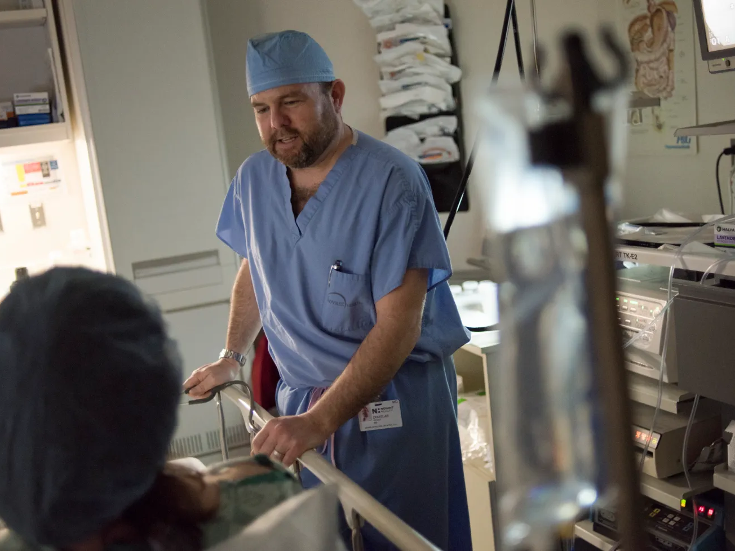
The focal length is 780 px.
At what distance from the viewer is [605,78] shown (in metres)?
0.34

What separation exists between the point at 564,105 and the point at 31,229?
3.26m

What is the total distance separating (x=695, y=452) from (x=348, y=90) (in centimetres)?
206

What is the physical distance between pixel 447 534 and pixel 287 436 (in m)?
0.54

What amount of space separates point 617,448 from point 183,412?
279 cm

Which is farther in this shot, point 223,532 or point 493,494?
point 493,494

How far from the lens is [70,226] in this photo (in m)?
3.32

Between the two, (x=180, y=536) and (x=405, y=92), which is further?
(x=405, y=92)

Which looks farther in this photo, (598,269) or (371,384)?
(371,384)

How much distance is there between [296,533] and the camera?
77 centimetres

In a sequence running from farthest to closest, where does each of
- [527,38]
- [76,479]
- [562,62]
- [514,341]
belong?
[527,38] → [76,479] → [514,341] → [562,62]

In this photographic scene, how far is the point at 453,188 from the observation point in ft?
10.5

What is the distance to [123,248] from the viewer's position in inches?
113

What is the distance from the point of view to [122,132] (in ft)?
9.29

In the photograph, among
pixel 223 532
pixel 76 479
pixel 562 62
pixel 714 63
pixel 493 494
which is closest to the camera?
pixel 562 62

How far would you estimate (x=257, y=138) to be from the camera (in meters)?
3.27

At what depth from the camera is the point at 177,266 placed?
116 inches

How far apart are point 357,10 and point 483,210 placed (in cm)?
298

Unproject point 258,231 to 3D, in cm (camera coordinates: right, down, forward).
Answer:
(-23, -9, 166)

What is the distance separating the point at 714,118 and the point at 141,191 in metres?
1.95

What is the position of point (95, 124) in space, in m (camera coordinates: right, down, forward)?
(-0.97, -0.54, 2.80)

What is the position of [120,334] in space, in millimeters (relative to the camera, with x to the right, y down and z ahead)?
(-210, 51, 668)

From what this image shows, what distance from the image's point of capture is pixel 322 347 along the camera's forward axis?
157 centimetres
